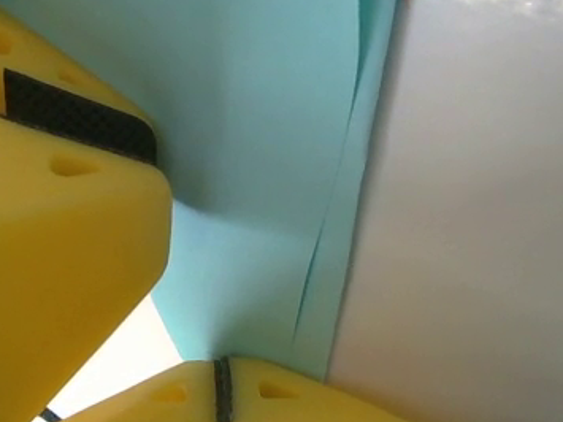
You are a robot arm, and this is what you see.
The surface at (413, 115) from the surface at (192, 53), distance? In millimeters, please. 30
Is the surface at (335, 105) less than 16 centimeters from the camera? Yep.
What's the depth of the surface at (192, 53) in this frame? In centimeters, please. 8.1
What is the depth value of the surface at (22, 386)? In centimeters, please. 6.2
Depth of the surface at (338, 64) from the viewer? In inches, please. 2.8
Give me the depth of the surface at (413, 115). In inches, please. 2.7
